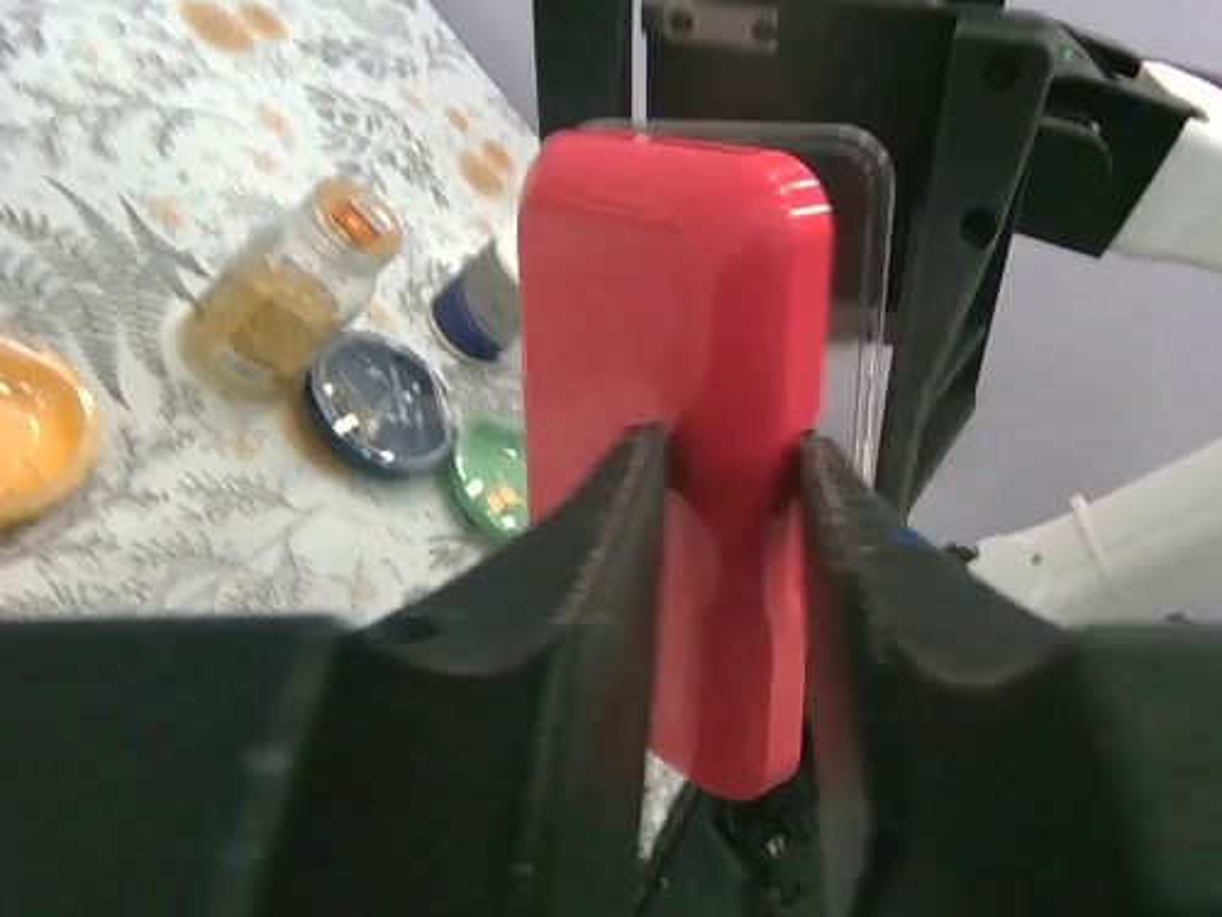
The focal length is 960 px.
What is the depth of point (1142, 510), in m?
0.451
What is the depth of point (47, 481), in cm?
30.1
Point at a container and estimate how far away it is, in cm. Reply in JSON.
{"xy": [303, 276], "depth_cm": 36.5}
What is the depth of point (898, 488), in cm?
19.7
